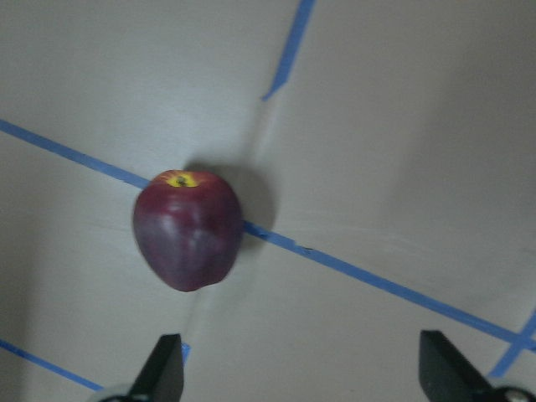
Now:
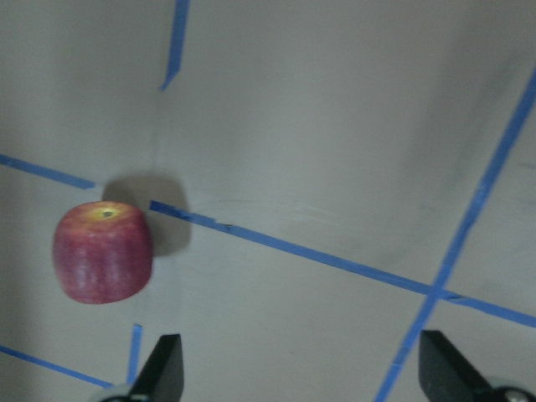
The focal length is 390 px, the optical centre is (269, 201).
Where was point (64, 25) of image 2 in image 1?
[170, 22]
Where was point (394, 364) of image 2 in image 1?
out of view
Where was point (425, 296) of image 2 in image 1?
[510, 344]
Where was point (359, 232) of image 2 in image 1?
[451, 270]
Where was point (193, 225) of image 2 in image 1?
[268, 245]
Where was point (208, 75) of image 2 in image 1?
[318, 91]
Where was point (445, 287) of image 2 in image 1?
[532, 337]
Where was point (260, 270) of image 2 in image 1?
[334, 299]
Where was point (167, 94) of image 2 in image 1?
[269, 105]
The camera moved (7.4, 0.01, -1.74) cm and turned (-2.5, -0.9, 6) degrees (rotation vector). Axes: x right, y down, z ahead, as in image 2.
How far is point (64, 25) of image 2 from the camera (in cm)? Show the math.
Match in image 1: (170, 22)
Lens distortion: small
Without the rotation = (170, 22) rotated by (2.5, 0.9, -6) degrees = (155, 13)
Parallax in x = 155 - 64 = 91 px
Pixels from centre = 155 - 269 = -114 px
Depth = (focal length * move right - pixels from centre * move ahead) / parallax = (390 * 7.4 - (-114) * (-1.74)) / 91 = (2886 - 198.36) / 91 = 2687.64 / 91 = 29.5 cm
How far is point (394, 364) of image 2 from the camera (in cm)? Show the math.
Match in image 1: out of view, so can't triangulate
Depth by eye ≈ 35.2 cm
